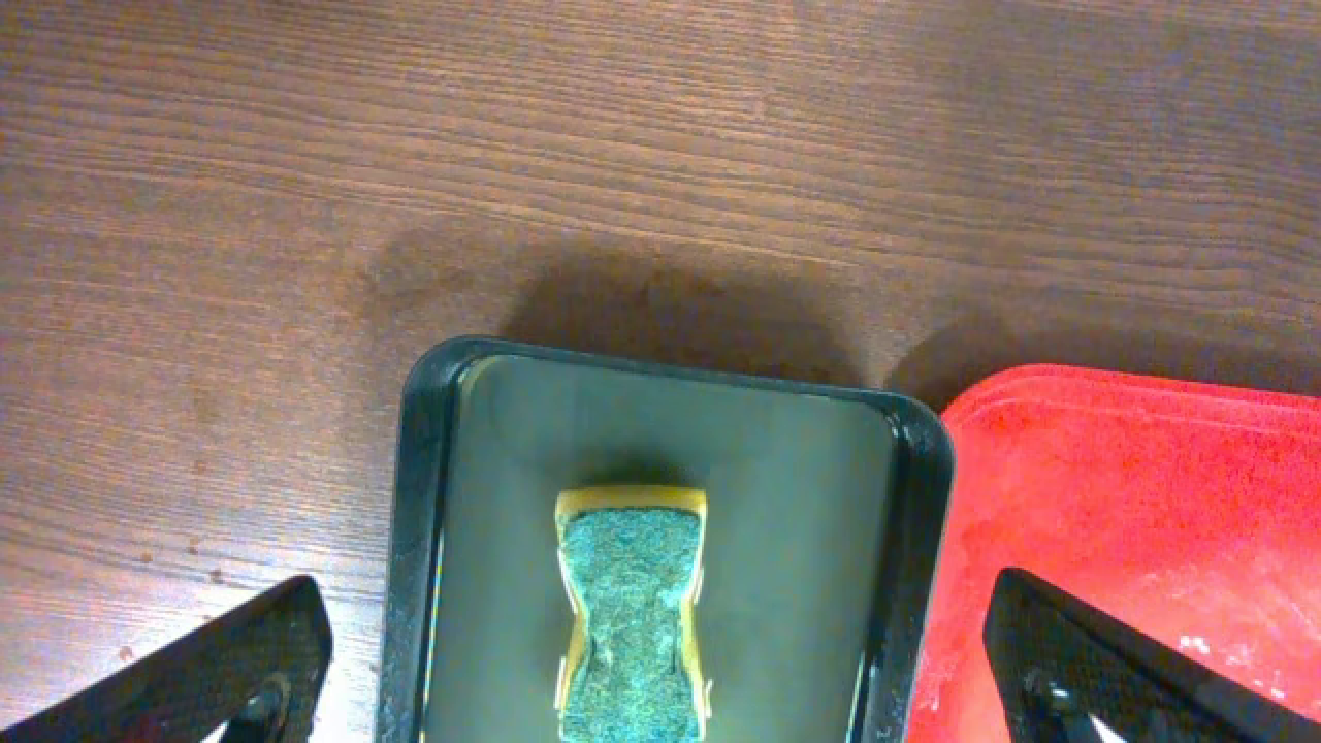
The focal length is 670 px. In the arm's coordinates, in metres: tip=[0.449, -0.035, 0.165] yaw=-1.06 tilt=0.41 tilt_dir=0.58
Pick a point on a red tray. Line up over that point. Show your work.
Red tray: pixel (1140, 477)
Spot straight below the gripper: (673, 437)
Error right in the picture ≈ 0.186 m
Error up in the picture ≈ -0.014 m
Picture right, in the arm's axes = (cos(yaw), sin(yaw)) = (cos(-1.06), sin(-1.06)) = (0.489, -0.872)
Picture up, in the arm's axes = (-sin(yaw), cos(yaw)) = (0.872, 0.489)
Move = error right × picture right + error up × picture up = 0.186 × (0.489, -0.872) + (-0.014) × (0.872, 0.489) = (0.079, -0.169) m
Goal = tip + move = (0.449, -0.035) + (0.079, -0.169) = (0.528, -0.204) m
Distance to move = √(0.079² + (-0.169)²) = 0.187 m
Lined up to begin with (within 0.02 m)? 0.187 ≥ 0.02, so no
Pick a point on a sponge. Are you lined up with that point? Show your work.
Sponge: pixel (630, 694)
Spot straight below the gripper: (673, 437)
Error right in the picture ≈ -0.013 m
Error up in the picture ≈ -0.091 m
Picture right, in the arm's axes = (cos(yaw), sin(yaw)) = (cos(-1.06), sin(-1.06)) = (0.489, -0.872)
Picture up, in the arm's axes = (-sin(yaw), cos(yaw)) = (0.872, 0.489)
Move = error right × picture right + error up × picture up = -0.013 × (0.489, -0.872) + (-0.091) × (0.872, 0.489) = (-0.086, -0.033) m
Goal = tip + move = (0.449, -0.035) + (-0.086, -0.033) = (0.363, -0.068) m
Distance to move = √((-0.086)² + (-0.033)²) = 0.092 m
Lined up (within 0.02 m)? 0.092 ≥ 0.02, so no
